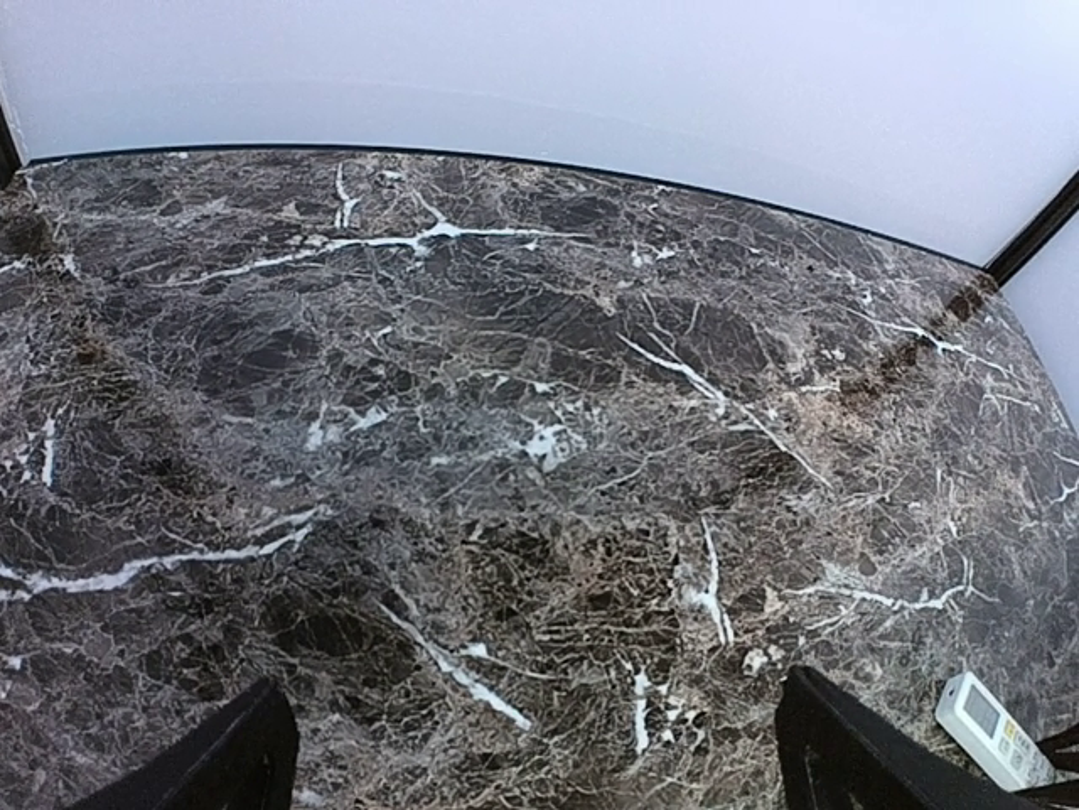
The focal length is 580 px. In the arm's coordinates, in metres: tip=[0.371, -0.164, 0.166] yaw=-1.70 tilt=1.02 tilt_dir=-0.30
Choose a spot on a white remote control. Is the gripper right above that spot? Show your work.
White remote control: pixel (971, 716)
Spot straight below the gripper: (439, 729)
Offset right in the picture ≈ 0.326 m
Offset up in the picture ≈ -0.031 m, after correcting for the viewing angle (in raw pixels, the point is above the landing spot)
Picture right, in the arm's axes = (cos(yaw), sin(yaw)) = (cos(-1.70), sin(-1.70)) = (-0.129, -0.992)
Picture up, in the arm's axes = (-sin(yaw), cos(yaw)) = (0.992, -0.129)
Move = offset right * picture right + offset up * picture up = 0.326 * (-0.129, -0.992) + (-0.031) * (0.992, -0.129) = (-0.073, -0.319) m
Target = tip + move = (0.371, -0.164) + (-0.073, -0.319) = (0.298, -0.483) m
Length of the move = sqrt((-0.073)^2 + (-0.319)^2) = 0.327 m
Lined up (within 0.02 m)? 0.327 >= 0.02, so no
